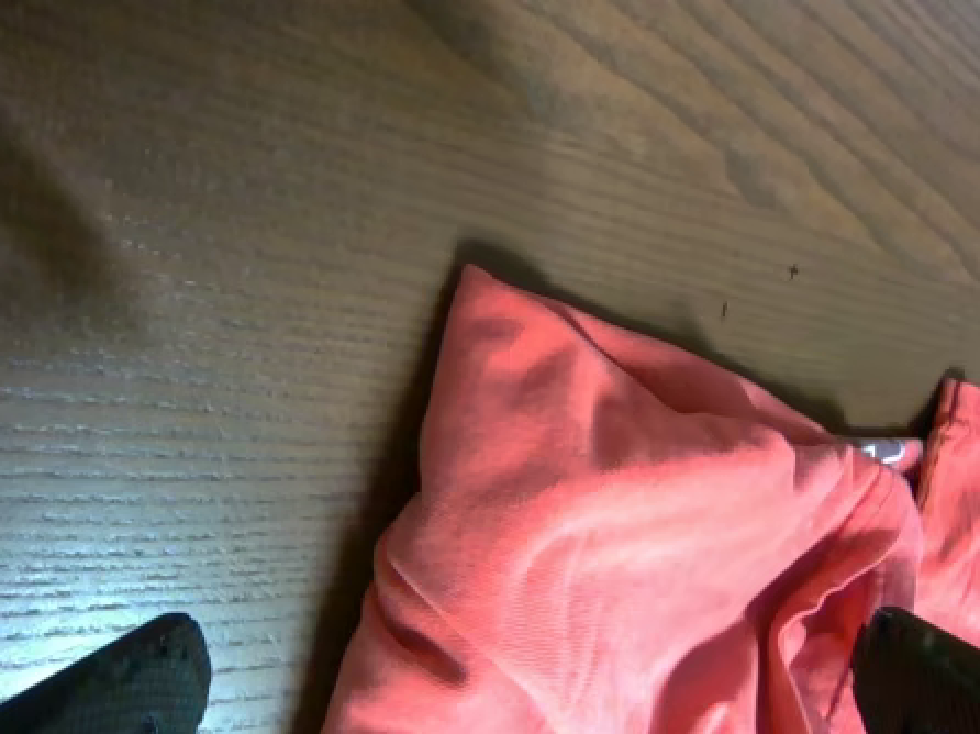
Operator: Could you estimate how far the cloth at column 647, row 550 is from the fingertips of the gripper? Report lengths in centimeters.
Robot: 11.4 cm.
